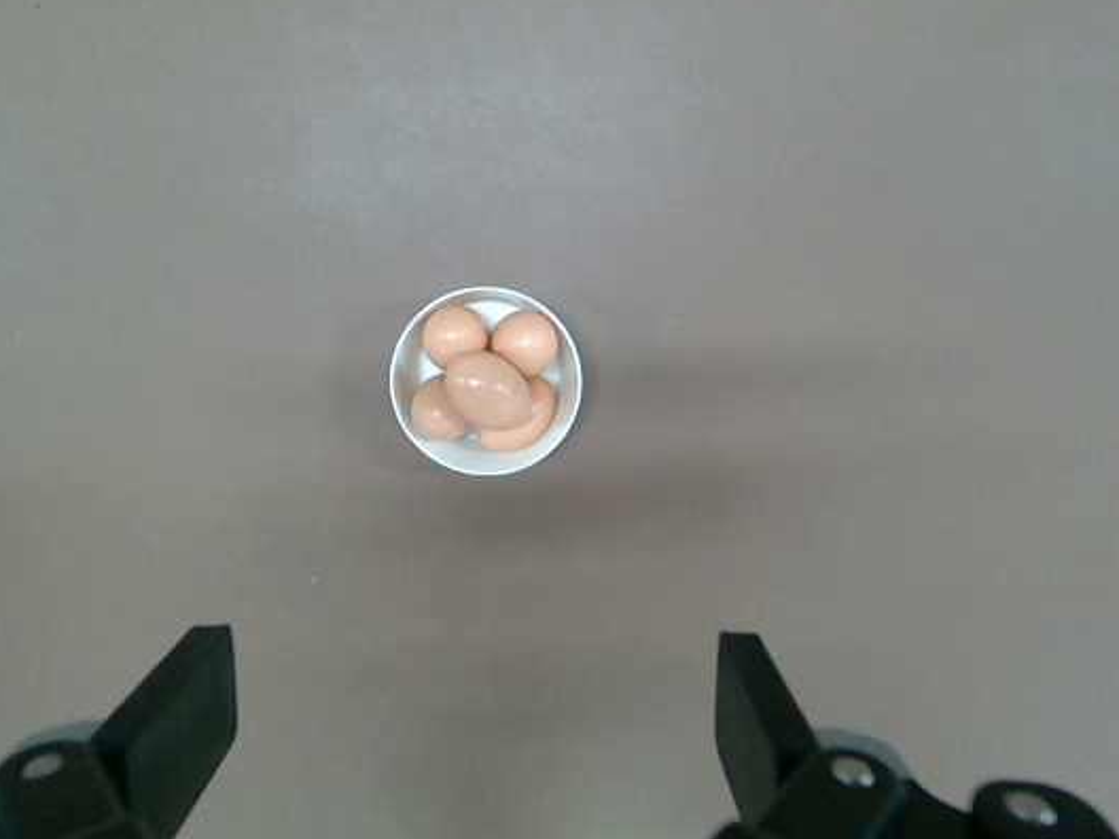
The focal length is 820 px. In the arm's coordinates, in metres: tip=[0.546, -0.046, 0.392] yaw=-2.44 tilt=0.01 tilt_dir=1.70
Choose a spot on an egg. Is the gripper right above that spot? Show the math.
Egg: pixel (486, 388)
Spot straight below the gripper: (515, 385)
Error right in the image ≈ -0.017 m
Error up in the image ≈ 0.000 m
Image right, in the arm's axes = (cos(yaw), sin(yaw)) = (cos(-2.44), sin(-2.44)) = (-0.764, -0.645)
Image up, in the arm's axes = (-sin(yaw), cos(yaw)) = (0.645, -0.764)
Move = error right · image right + error up · image up = -0.017 · (-0.764, -0.645) + 0.000 · (0.645, -0.764) = (0.013, 0.011) m
Goal = tip + move = (0.546, -0.046) + (0.013, 0.011) = (0.559, -0.035) m
Length of the move = √(0.013² + 0.011²) = 0.017 m
Lined up (within 0.02 m)? 0.017 < 0.02, so yes
